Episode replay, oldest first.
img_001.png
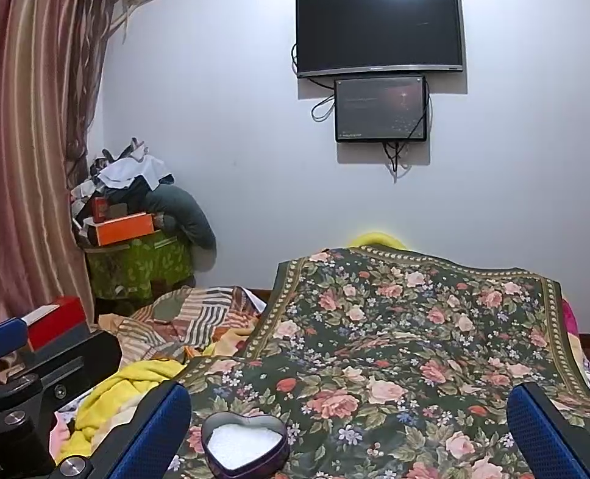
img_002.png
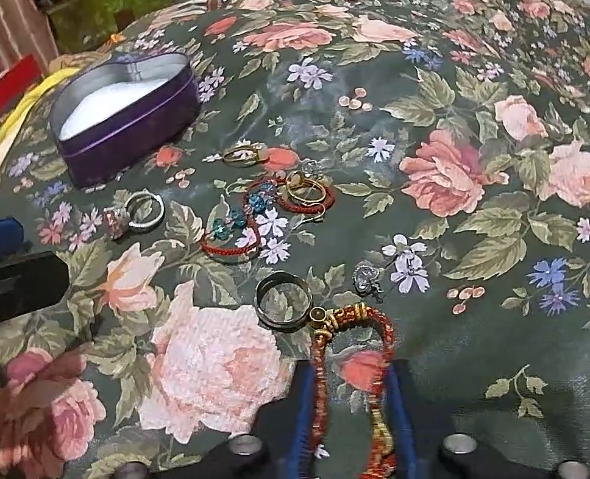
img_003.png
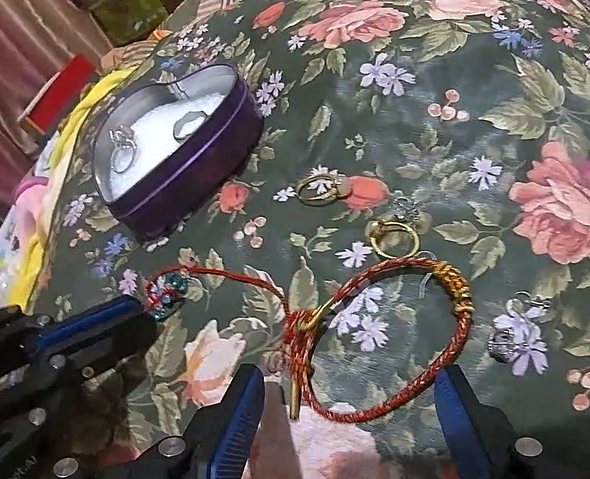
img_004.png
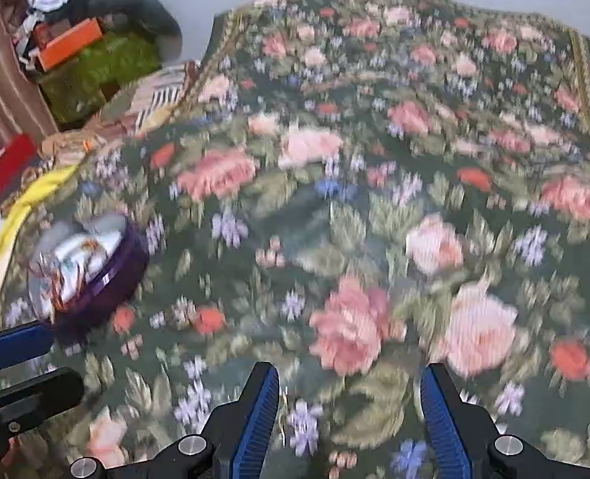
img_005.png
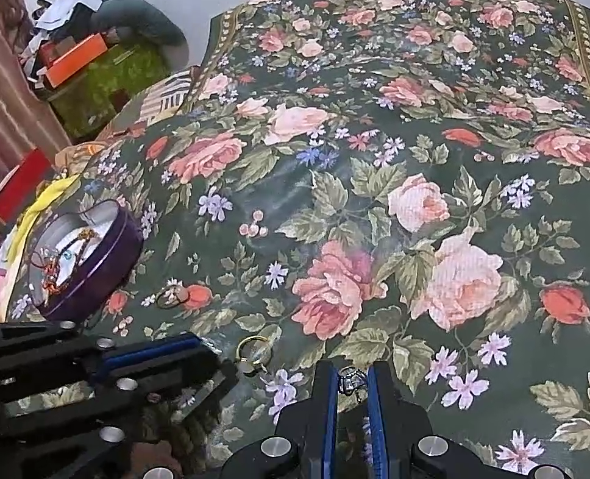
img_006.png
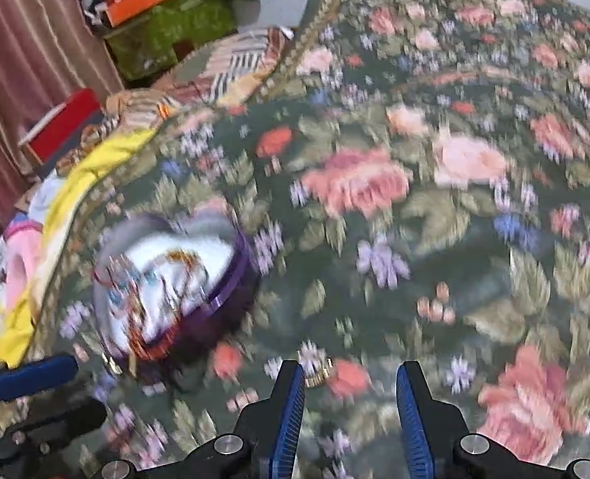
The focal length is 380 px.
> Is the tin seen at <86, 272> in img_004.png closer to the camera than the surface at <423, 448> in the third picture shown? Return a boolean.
false
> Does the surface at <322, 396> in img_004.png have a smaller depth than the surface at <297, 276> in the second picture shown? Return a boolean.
false
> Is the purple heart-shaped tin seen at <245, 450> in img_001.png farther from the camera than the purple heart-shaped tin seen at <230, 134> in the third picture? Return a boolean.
true
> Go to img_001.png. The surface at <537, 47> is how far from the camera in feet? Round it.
4
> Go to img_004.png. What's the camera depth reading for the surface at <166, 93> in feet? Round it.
3
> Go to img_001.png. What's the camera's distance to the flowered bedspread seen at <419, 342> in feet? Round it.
2
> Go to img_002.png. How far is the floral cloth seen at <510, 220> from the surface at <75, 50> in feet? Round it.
6
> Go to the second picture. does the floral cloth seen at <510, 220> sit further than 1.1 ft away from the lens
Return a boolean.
false
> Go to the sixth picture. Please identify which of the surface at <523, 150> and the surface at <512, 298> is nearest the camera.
surface at <512, 298>
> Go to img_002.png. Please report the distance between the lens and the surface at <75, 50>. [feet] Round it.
5
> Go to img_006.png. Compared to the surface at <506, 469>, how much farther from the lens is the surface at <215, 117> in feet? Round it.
1
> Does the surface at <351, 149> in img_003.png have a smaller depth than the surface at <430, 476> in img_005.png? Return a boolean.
false
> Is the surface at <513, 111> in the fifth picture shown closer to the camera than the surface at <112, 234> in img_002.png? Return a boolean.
false
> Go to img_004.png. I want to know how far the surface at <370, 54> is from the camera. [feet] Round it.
2
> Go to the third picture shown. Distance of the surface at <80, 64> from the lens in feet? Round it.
3
